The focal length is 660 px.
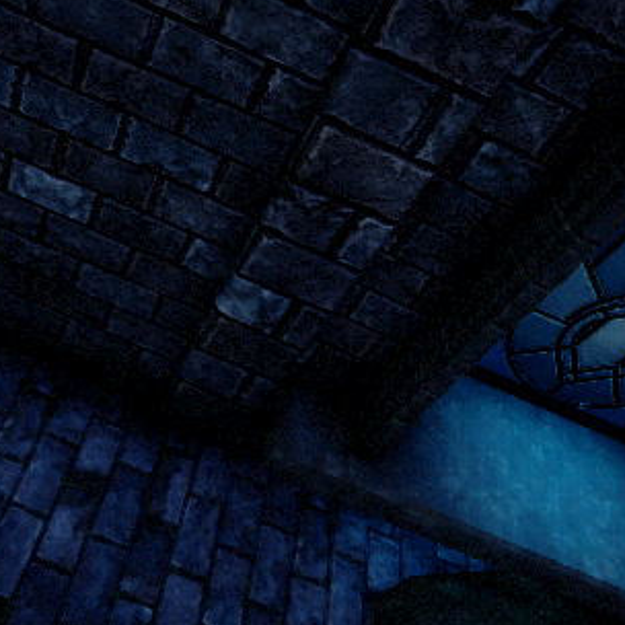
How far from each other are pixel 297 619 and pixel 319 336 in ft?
4.15

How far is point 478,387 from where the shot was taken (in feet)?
11.4

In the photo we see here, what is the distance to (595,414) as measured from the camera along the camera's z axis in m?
3.57

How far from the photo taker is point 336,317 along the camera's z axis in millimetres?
2760

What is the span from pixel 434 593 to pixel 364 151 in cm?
225

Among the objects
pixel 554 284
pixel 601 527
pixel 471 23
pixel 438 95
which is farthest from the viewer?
pixel 601 527

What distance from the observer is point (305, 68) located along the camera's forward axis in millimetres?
2068

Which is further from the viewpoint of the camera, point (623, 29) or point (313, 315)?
point (313, 315)

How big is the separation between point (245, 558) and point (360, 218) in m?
1.67

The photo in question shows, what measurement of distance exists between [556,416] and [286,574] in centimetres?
156

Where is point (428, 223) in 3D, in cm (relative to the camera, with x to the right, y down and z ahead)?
(38, -32, 242)

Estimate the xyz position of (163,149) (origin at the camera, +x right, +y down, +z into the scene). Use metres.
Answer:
(-0.54, -0.59, 2.29)

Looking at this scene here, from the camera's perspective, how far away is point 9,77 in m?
2.13

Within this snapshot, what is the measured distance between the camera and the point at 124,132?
7.39 feet

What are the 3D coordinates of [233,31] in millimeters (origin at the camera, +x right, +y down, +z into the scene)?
(-251, -867, 1997)

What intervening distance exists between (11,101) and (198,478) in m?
1.92

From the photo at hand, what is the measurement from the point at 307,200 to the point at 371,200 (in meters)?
0.21

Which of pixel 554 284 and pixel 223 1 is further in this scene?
pixel 554 284

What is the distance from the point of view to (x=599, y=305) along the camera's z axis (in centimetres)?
311

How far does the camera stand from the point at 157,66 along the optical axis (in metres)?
2.08

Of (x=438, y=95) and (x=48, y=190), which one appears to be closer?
(x=438, y=95)

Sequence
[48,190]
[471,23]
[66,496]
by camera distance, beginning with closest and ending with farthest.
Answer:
[471,23] < [48,190] < [66,496]

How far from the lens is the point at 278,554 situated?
3.14 m
